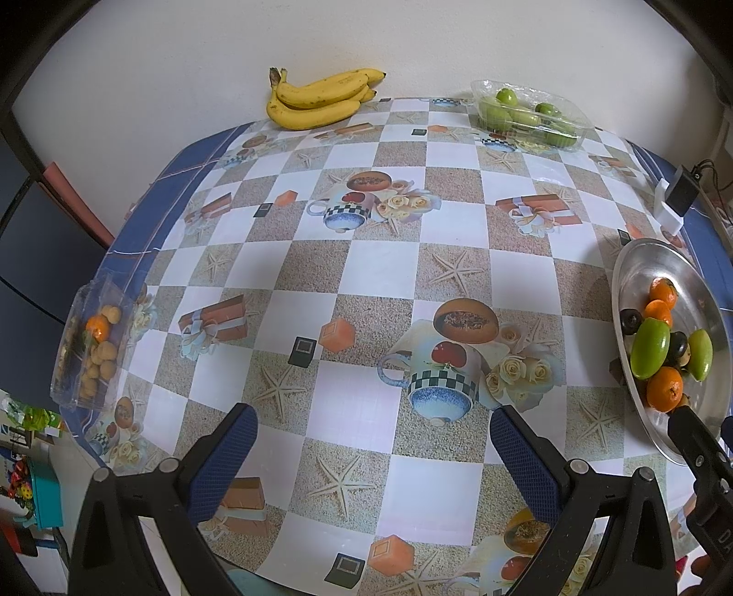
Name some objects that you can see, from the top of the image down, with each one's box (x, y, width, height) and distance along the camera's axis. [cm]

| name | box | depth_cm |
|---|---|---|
| yellow banana bunch | [267, 68, 94, 62] | 37.8 |
| clear plastic fruit container | [471, 80, 122, 71] | 27.0 |
| green fruit | [478, 98, 35, 34] | 29.7 |
| green fruit | [509, 110, 32, 17] | 27.0 |
| green mango | [545, 121, 33, 28] | 26.7 |
| green fruit | [545, 132, 32, 16] | 28.0 |

